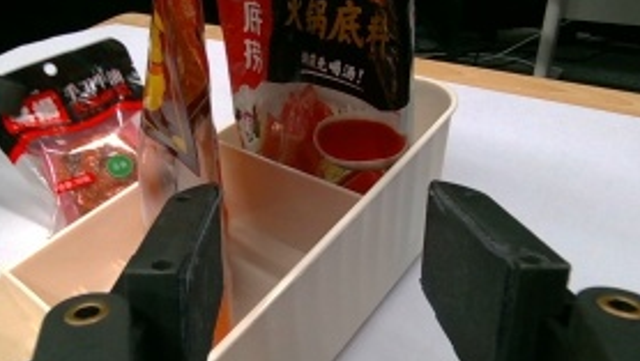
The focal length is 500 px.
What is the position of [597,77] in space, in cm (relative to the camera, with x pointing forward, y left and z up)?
(179.3, -95.0, 35.6)

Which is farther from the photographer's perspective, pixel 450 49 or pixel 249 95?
pixel 450 49

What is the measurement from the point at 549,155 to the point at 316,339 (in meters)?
0.238

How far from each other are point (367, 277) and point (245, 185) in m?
0.100

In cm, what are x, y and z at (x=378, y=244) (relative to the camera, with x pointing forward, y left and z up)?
(21.5, -2.5, -2.7)

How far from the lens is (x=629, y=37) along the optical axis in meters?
1.948

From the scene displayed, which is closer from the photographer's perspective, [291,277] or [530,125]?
[291,277]

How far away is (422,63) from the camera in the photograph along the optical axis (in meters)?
0.508

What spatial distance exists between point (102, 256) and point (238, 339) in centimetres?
15.2

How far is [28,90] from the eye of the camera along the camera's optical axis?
1.034 ft

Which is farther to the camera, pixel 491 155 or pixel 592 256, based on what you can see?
pixel 491 155

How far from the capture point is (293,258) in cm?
28.4

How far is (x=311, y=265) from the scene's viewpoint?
0.167 m

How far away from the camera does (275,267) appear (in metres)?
0.282

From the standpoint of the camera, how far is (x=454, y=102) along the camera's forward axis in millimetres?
236

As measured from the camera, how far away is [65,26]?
4.465ft

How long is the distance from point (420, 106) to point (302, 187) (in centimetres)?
7.4

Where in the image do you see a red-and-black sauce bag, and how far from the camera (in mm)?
(325, 3), 221 mm
